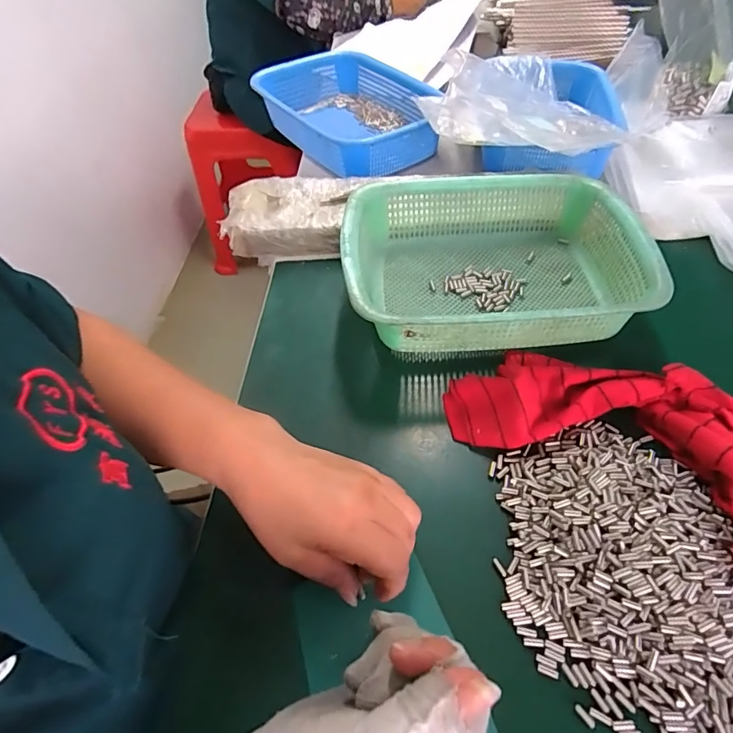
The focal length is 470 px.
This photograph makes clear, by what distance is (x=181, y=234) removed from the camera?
1733 millimetres

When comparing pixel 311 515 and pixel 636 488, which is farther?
pixel 636 488

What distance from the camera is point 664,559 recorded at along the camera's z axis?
0.304 m

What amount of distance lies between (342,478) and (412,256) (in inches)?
12.08

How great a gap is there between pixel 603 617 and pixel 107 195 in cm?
190.1

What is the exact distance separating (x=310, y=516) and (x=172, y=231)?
1679 mm

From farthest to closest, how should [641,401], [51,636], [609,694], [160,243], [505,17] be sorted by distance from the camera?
[160,243] > [505,17] > [641,401] > [609,694] > [51,636]

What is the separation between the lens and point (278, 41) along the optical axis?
41.49 inches

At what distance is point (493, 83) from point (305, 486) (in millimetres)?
634

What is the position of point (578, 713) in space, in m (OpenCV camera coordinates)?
(0.131, 0.212, 0.278)

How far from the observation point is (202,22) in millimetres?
1369

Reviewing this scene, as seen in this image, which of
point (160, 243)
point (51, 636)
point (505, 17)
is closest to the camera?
point (51, 636)

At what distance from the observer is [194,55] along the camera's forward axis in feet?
4.724

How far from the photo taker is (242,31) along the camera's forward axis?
1086 mm

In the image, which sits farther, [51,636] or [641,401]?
[641,401]

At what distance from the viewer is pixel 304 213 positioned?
1.841ft

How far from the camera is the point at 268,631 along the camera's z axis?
0.312m

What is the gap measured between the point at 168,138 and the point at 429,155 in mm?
1252

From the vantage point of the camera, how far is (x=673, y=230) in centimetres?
53.6

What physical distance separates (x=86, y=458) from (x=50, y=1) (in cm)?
173.2

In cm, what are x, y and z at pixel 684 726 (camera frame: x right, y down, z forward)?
(19.1, 21.5, 26.3)

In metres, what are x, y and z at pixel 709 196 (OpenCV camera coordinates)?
(0.471, -0.232, 0.583)

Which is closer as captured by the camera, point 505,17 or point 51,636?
point 51,636
